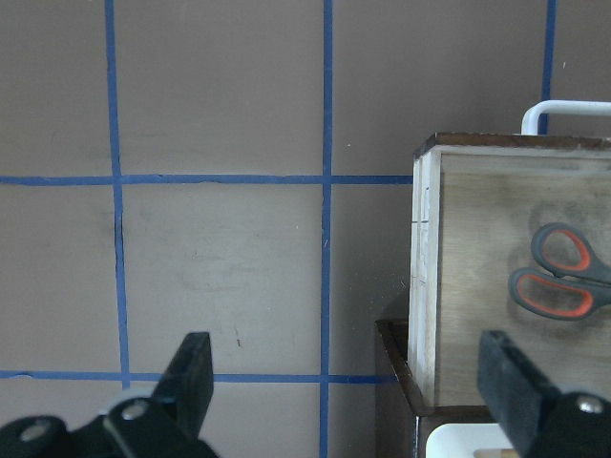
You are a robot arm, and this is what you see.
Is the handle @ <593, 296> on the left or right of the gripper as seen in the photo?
Looks like right.
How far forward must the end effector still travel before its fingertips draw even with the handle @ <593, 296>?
Approximately 8.9 inches.
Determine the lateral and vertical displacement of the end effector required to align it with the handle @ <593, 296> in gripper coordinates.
The gripper should go 9.0 inches to the right and 2.7 inches down.
